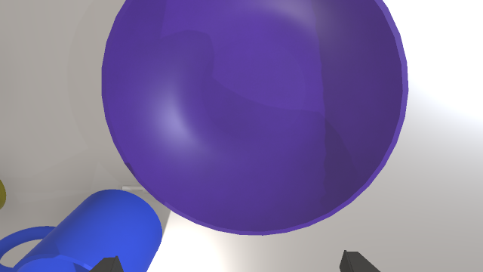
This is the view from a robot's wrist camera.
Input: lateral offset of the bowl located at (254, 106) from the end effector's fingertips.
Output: 1.6 centimeters to the right.
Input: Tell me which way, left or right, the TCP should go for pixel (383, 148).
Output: Right.
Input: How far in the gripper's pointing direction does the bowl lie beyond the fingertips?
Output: Around 14.2 centimeters.
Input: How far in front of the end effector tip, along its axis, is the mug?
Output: Around 7.8 centimeters.
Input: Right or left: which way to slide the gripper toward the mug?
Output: Left.
